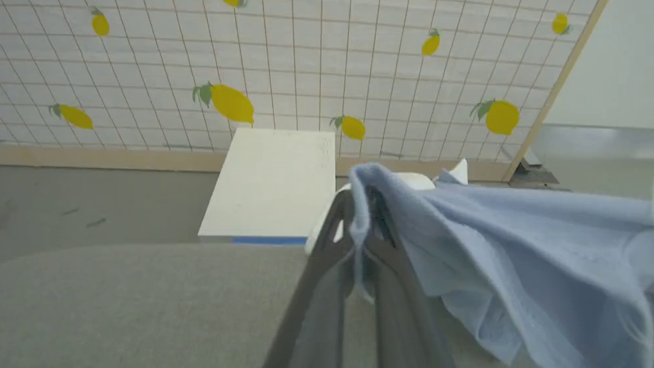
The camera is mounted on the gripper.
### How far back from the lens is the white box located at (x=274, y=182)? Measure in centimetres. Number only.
63.6

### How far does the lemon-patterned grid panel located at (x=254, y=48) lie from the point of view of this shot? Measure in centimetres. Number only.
61.5

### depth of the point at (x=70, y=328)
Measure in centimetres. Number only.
22.8

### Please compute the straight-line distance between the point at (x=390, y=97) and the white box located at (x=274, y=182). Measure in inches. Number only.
11.9

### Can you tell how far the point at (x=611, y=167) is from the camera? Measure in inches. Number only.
37.1

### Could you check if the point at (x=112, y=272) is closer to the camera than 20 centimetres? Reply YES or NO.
NO

